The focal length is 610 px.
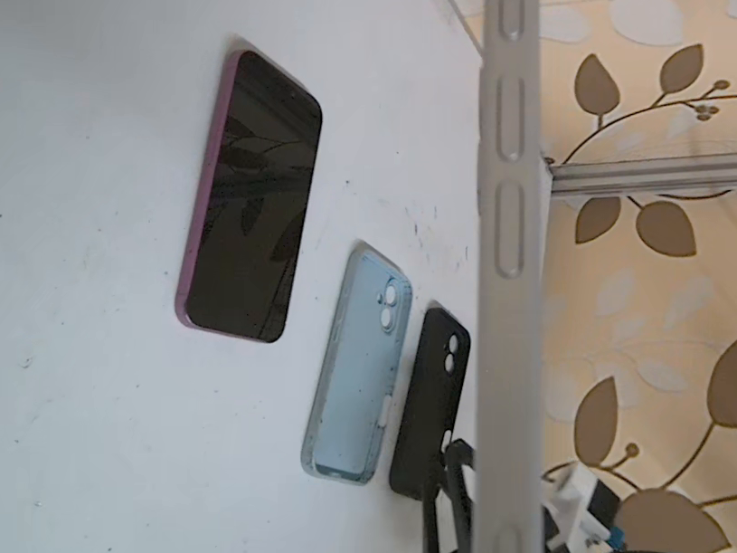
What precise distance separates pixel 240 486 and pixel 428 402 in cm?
20.5

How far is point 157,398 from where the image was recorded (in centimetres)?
32.6

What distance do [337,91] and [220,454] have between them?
234 mm

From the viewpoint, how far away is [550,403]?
0.799 m

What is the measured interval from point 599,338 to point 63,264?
67.3 cm

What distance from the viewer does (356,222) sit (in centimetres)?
45.7

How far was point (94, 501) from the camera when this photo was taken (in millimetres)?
302

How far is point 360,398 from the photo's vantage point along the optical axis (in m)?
0.453

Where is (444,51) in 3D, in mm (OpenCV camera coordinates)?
(75, -198, 568)

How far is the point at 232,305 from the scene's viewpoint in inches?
13.98

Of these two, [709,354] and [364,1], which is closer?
[364,1]

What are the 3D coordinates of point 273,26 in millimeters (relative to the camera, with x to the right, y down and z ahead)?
(-53, -142, 389)

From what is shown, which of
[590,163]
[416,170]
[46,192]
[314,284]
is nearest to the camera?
[46,192]

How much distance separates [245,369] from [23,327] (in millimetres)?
120

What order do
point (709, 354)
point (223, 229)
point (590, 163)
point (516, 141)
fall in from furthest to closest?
point (590, 163), point (709, 354), point (223, 229), point (516, 141)

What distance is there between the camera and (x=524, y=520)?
0.065 meters

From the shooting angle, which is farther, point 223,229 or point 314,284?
point 314,284

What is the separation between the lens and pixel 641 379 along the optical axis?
0.739 meters

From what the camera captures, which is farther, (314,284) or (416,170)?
(416,170)

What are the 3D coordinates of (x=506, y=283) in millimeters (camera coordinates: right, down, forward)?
(17, 1, 71)

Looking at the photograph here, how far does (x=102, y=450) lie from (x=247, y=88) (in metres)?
0.185

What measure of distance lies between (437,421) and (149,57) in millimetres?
353

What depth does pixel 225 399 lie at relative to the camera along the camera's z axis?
0.360 metres
